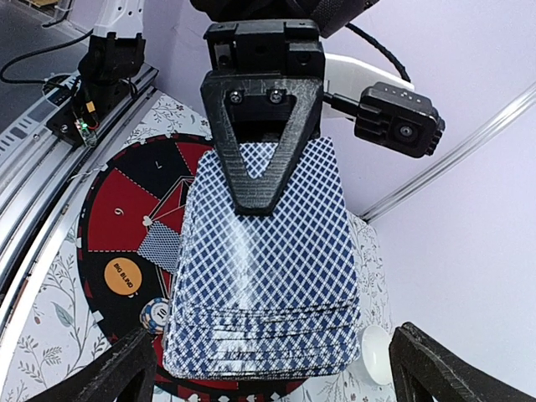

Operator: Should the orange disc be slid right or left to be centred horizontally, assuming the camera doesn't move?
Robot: right
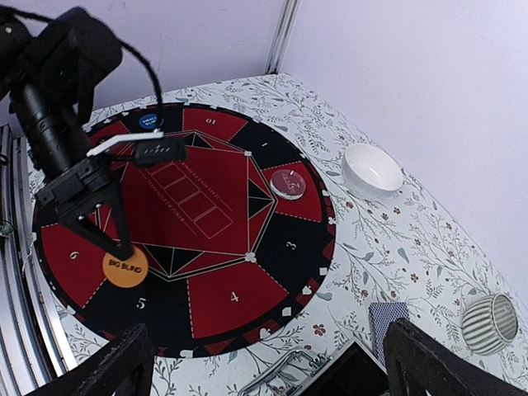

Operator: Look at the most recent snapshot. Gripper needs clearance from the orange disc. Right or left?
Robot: right
